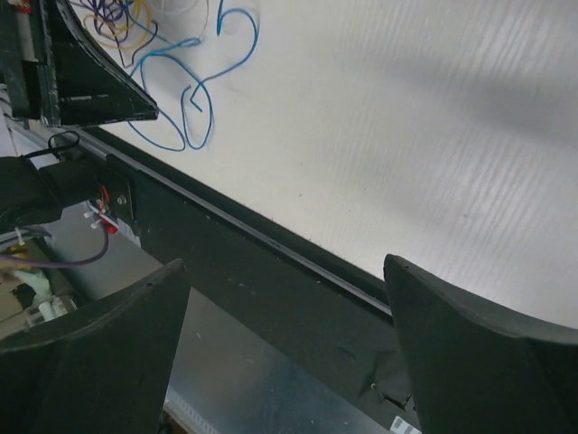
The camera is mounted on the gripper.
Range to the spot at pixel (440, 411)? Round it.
0.10 m
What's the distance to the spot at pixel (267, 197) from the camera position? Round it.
0.34 m
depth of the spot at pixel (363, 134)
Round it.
0.26 m
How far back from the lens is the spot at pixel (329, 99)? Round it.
0.26 m
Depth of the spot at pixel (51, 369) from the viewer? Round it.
0.06 m
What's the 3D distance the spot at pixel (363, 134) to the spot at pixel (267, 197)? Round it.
0.12 m
